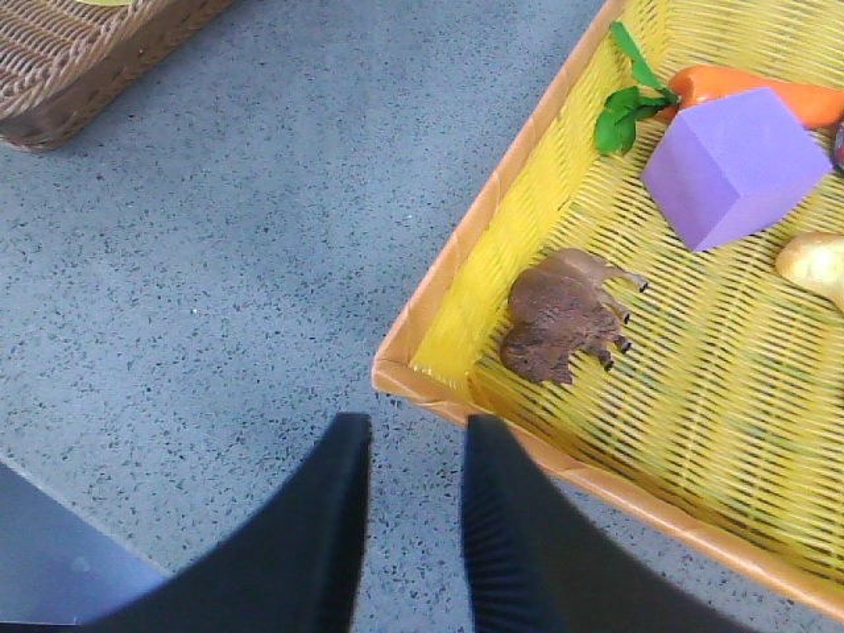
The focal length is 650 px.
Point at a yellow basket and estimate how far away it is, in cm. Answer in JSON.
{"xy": [447, 269], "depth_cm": 28.1}
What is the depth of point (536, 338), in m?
0.309
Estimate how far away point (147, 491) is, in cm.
29.9
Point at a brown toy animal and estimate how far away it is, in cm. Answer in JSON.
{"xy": [569, 317], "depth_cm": 31.2}
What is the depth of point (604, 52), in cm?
37.4
